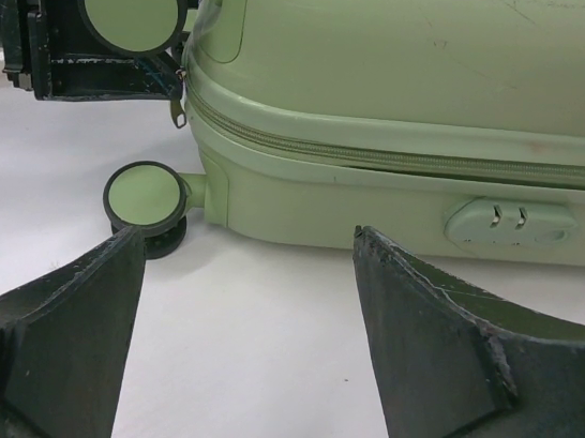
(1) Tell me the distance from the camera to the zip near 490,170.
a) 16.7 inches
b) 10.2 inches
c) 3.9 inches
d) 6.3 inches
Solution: b
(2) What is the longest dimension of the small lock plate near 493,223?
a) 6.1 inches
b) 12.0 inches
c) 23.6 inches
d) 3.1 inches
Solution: d
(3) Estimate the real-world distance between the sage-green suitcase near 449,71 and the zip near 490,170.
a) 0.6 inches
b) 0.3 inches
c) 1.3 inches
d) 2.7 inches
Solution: d
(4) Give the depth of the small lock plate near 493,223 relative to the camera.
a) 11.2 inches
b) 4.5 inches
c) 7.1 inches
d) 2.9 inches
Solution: a
